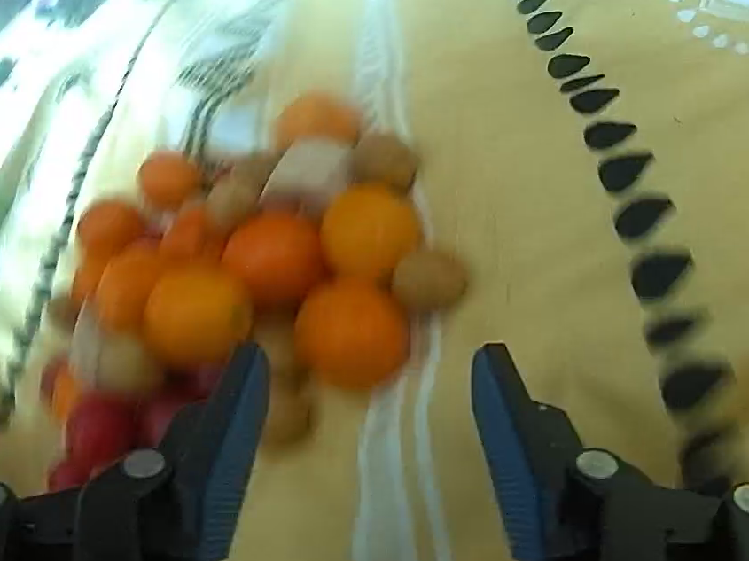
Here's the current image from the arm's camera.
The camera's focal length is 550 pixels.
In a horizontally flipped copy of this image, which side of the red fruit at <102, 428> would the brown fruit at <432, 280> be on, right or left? Left
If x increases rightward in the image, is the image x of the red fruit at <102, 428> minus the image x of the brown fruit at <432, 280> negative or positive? Negative
